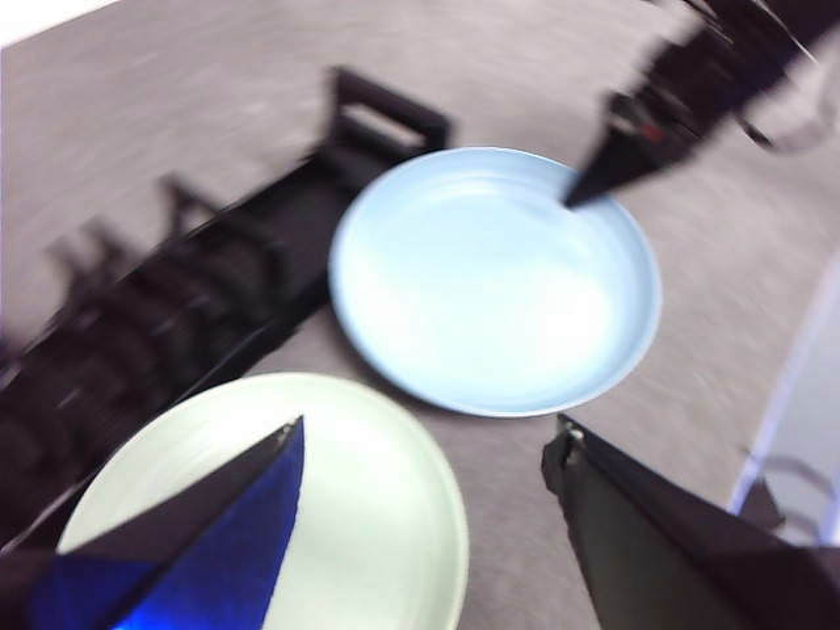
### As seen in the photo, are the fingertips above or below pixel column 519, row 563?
above

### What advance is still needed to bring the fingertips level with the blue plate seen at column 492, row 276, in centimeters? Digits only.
31.3

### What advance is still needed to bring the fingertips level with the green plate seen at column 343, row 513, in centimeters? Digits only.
15.9

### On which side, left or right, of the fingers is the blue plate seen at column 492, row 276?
right

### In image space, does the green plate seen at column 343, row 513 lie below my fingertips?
yes

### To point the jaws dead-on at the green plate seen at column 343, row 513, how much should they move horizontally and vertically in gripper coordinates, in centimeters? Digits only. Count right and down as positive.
(-4.9, 14.9)

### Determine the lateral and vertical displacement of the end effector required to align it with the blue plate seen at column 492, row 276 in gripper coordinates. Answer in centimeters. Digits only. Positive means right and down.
(4.7, 5.6)

